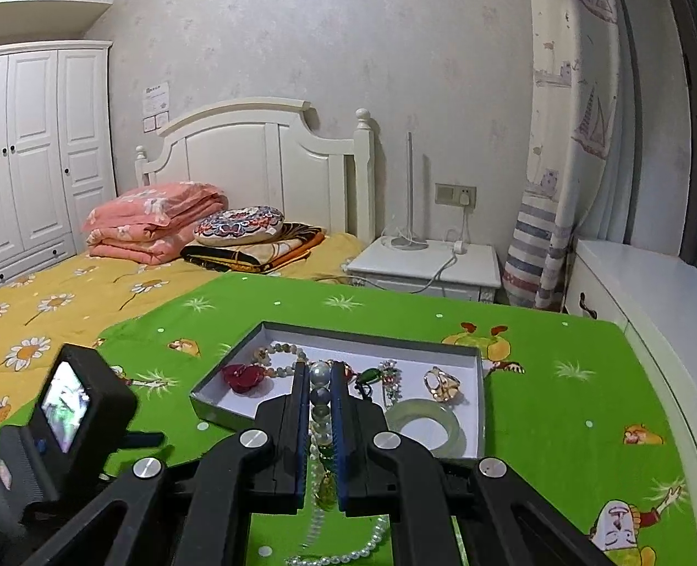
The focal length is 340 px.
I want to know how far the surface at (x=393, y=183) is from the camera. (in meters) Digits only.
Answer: 1.429
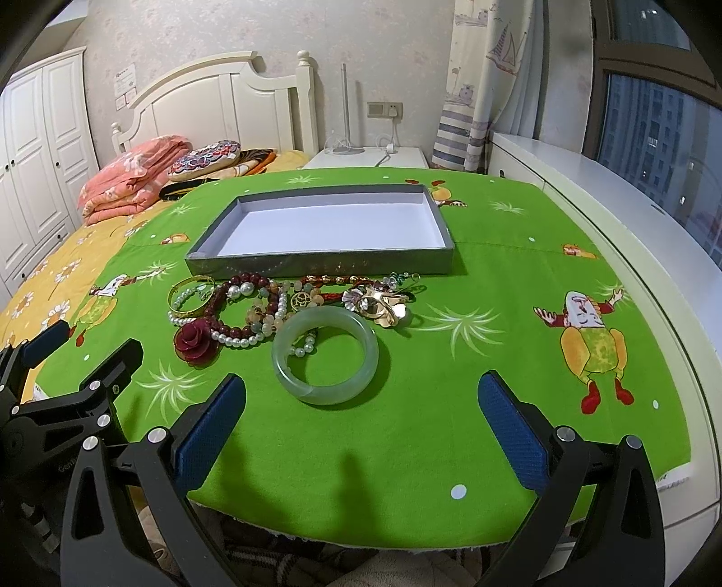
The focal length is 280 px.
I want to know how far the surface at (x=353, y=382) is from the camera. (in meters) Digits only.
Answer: 0.180
